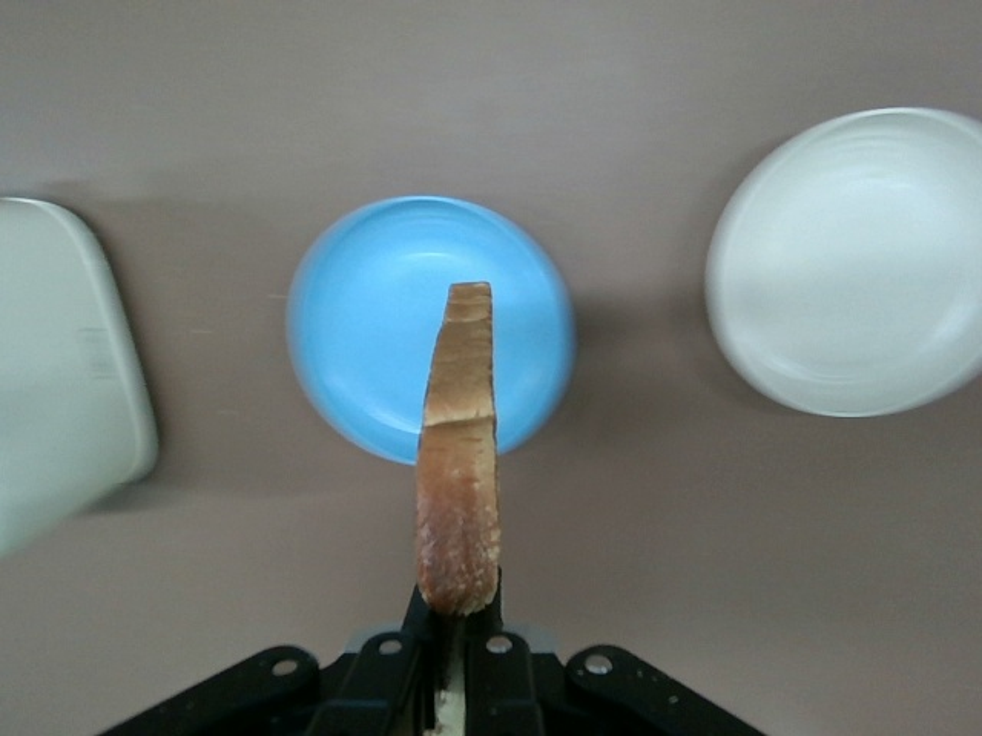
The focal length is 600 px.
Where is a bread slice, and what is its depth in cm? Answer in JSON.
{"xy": [458, 532], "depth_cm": 12.3}
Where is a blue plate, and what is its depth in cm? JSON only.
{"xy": [373, 279], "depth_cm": 43.8}
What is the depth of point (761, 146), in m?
0.391
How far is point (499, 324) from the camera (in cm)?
43.8
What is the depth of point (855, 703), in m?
0.507
